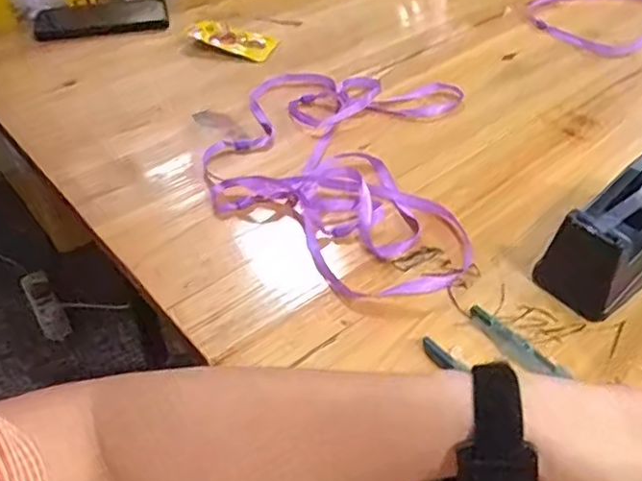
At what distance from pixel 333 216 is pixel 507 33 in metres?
0.419

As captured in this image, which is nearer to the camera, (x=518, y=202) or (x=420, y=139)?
(x=518, y=202)

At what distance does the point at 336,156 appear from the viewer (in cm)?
58.1

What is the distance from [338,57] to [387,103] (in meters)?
0.120

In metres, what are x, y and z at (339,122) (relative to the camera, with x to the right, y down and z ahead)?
(0.019, -0.119, 0.633)

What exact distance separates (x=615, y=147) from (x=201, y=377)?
18.46 inches

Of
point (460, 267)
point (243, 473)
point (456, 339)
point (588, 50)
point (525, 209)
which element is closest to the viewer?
point (243, 473)

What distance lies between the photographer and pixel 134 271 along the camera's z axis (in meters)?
0.484

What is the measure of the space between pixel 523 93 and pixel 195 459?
0.531 meters

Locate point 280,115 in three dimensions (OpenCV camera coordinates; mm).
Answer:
(-41, -127, 637)

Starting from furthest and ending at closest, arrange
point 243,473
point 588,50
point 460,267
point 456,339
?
point 588,50 → point 460,267 → point 456,339 → point 243,473

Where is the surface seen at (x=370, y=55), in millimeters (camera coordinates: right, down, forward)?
(59, -223, 750)

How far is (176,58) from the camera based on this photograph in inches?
30.26

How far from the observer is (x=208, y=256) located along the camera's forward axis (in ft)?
1.617

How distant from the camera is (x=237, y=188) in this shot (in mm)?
544

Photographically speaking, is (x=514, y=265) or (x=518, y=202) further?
(x=518, y=202)

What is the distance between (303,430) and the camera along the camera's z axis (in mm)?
305

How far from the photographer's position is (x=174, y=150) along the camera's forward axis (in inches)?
23.98

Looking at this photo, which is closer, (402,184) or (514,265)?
(514,265)

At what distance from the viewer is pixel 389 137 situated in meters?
0.614

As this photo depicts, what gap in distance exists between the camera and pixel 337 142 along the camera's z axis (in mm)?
608

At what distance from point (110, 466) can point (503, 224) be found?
0.351 m

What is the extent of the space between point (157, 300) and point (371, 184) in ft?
0.667
